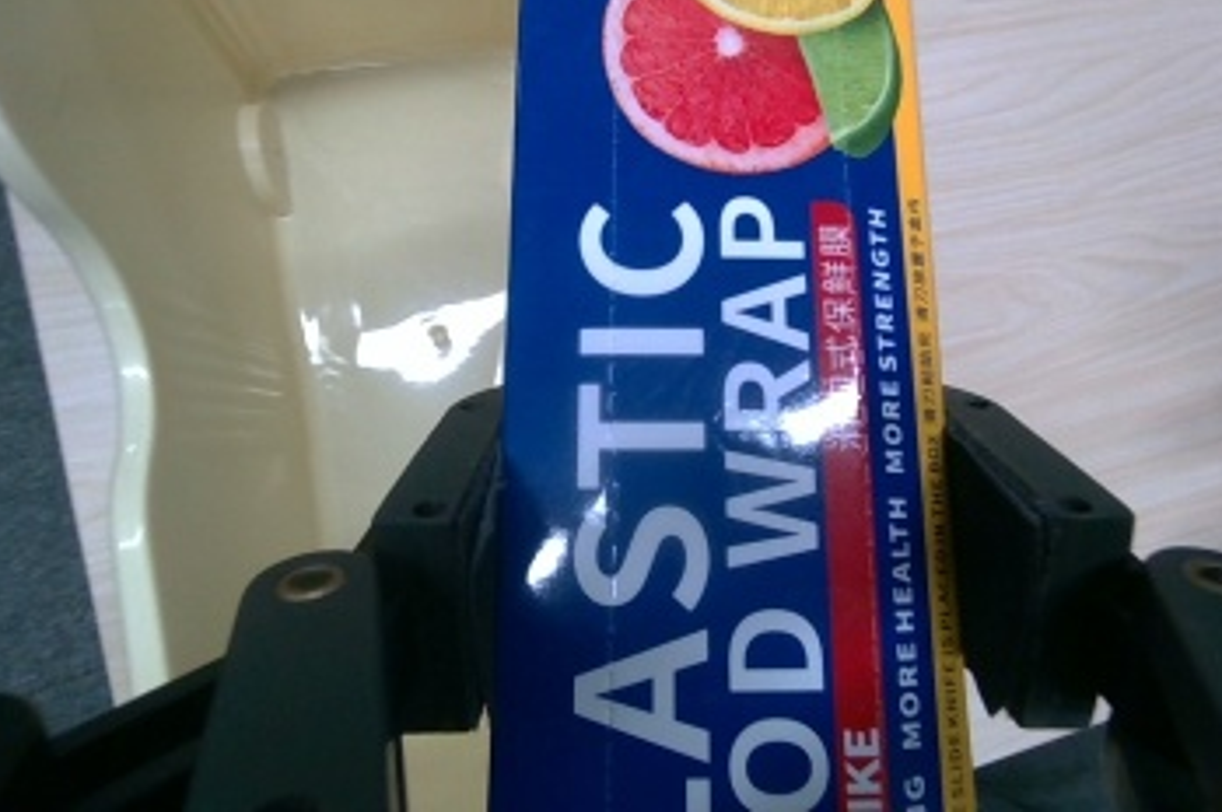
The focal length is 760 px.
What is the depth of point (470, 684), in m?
0.07
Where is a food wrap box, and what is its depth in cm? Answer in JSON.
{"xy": [730, 666], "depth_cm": 8.2}
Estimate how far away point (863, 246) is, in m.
0.09
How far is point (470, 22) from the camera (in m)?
0.37
